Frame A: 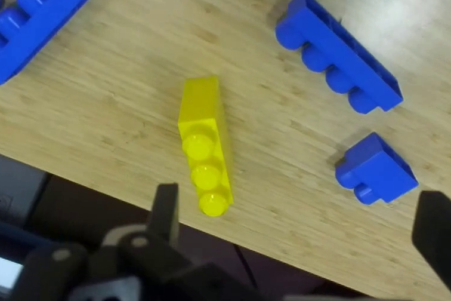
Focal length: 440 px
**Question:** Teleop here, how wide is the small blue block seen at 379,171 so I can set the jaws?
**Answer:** 70 millimetres

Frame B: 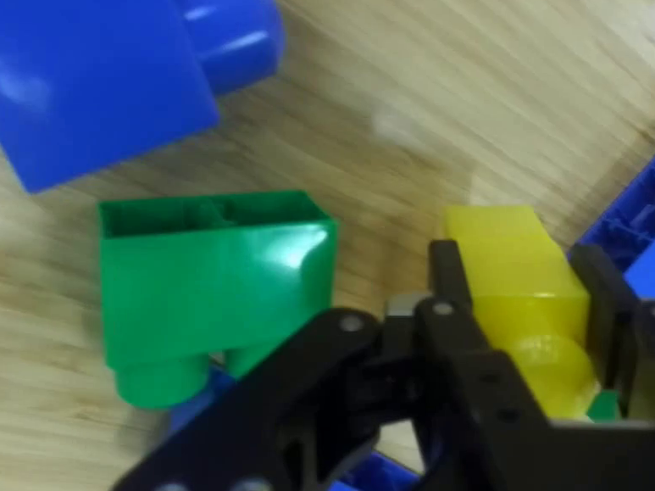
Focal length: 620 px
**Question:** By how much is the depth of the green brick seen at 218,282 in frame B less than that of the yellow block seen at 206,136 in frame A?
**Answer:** 175 millimetres

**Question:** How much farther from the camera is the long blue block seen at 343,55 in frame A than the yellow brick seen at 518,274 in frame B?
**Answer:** 200 millimetres

